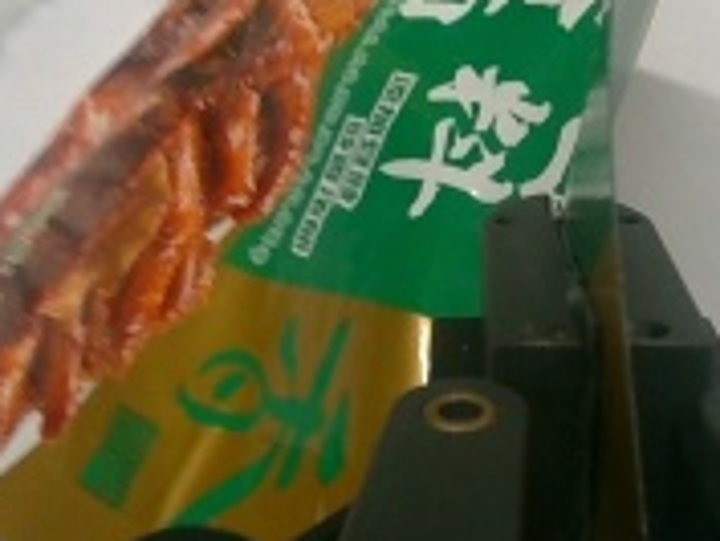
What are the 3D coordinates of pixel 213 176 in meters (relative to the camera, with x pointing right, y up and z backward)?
(-0.034, 0.023, -0.216)

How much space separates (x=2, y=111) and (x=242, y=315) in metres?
0.10

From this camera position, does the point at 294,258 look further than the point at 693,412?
Yes

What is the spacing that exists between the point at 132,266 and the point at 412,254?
0.218ft

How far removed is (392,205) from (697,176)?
6.6 centimetres

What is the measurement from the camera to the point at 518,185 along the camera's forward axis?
0.18 metres

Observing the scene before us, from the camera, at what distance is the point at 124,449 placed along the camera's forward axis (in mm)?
190

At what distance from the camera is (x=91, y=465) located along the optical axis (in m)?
0.19

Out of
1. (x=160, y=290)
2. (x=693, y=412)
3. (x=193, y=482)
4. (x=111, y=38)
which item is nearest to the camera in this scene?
(x=693, y=412)

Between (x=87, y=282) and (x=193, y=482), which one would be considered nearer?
(x=193, y=482)

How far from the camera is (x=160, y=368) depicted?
0.646 ft

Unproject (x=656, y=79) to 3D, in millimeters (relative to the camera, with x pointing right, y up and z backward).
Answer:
(69, 45, -197)

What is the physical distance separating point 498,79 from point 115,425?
0.11m

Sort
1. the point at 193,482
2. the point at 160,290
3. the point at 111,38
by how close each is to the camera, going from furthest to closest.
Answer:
the point at 111,38 → the point at 160,290 → the point at 193,482

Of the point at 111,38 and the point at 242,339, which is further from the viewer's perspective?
the point at 111,38

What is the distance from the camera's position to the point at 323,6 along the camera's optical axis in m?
0.23

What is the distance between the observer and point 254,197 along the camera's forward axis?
8.27 inches

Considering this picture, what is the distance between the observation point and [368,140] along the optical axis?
205 millimetres

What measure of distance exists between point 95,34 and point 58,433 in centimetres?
11.9

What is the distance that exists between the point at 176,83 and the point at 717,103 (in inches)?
5.27

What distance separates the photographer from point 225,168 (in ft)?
0.71

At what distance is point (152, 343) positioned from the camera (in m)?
0.20

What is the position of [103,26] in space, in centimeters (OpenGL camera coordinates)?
(-7.2, 7.0, -26.0)
